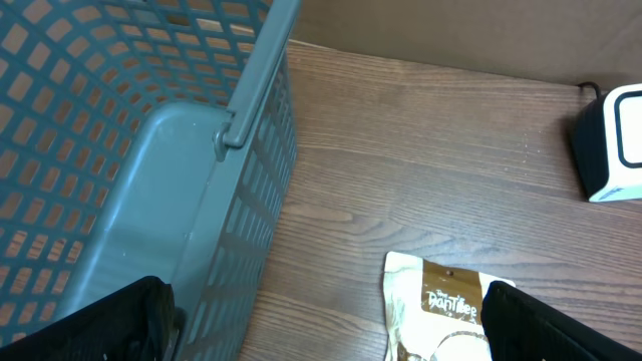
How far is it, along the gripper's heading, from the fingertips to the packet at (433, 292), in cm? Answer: That'd be 20.5 cm.
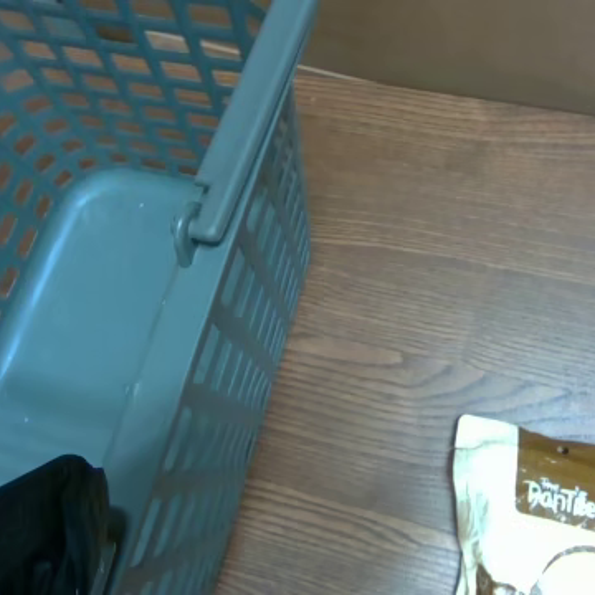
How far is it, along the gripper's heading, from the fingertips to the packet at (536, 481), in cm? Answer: That'd be 20.5 cm.
